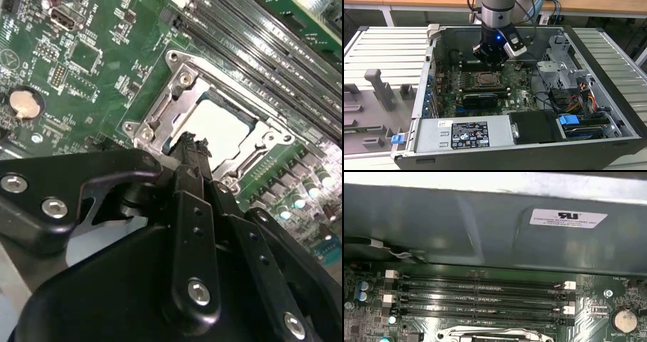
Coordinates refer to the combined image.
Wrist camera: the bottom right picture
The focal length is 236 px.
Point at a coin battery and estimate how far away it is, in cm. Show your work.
Position in the image: (623, 320)
Opposite edges: (613, 310), (633, 330)
Span in pixels = sqrt((633 - 613)**2 + (330 - 310)**2) = 28 px
Physical span ~ 2.4 cm
Depth = focal length * physical span / span in pixels = 236 * 2.4 / 28 = 20.2 cm
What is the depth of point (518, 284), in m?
0.207
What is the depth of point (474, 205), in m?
0.094
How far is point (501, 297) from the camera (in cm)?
20.6
